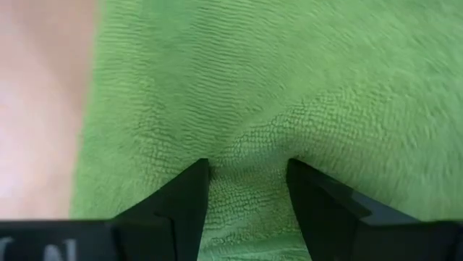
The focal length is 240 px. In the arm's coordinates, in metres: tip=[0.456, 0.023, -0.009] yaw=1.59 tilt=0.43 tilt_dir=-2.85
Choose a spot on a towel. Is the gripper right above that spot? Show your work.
Towel: pixel (249, 170)
Going straight down, the gripper lands at: (253, 170)
Gap right in the picture ~ -0.002 m
Gap up in the picture ~ 0.000 m
Picture right, in the arm's axes = (cos(yaw), sin(yaw)) = (cos(1.59), sin(1.59)) = (-0.019, 1.000)
Picture up, in the arm's axes = (-sin(yaw), cos(yaw)) = (-1.000, -0.019)
Move = gap right * picture right + gap up * picture up = -0.002 * (-0.019, 1.000) + 0.000 * (-1.000, -0.019) = (0.000, -0.002) m
Goal = tip + move = (0.456, 0.023) + (0.000, -0.002) = (0.456, 0.021) m
Length of the move = sqrt(0.000**2 + (-0.002)**2) = 0.002 m
Lined up (within 0.02 m)? 0.002 < 0.02, so yes
